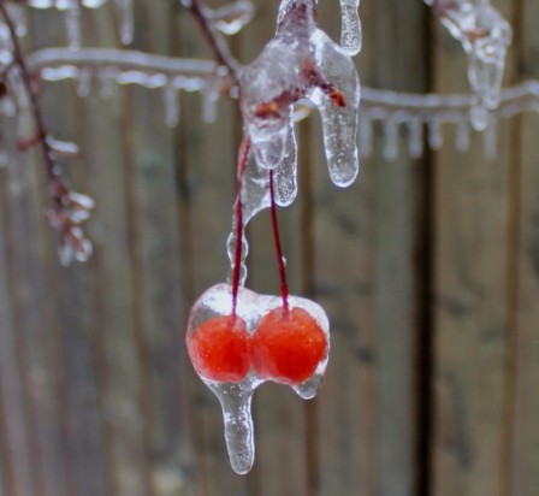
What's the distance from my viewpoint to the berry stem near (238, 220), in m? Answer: 0.170 meters
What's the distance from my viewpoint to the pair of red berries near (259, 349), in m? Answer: 0.182 meters
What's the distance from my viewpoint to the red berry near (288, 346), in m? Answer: 0.178 meters
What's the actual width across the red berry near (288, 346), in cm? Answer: 1.1 centimeters
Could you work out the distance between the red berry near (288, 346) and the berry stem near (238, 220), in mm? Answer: 22 millimeters
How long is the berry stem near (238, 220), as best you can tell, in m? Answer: 0.024 meters
